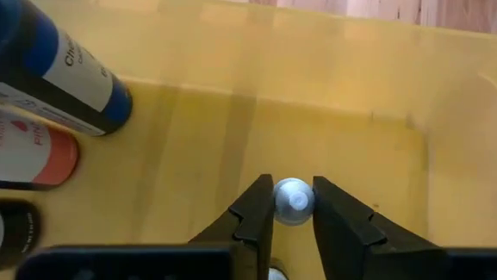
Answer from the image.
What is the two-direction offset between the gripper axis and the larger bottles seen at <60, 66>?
left 9 cm; up 5 cm

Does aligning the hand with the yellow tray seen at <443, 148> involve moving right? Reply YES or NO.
YES

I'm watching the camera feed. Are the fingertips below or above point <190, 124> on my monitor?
below

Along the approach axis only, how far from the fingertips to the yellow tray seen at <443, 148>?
~5 cm

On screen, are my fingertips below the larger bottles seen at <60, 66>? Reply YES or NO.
YES

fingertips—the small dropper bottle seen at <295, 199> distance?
~2 cm

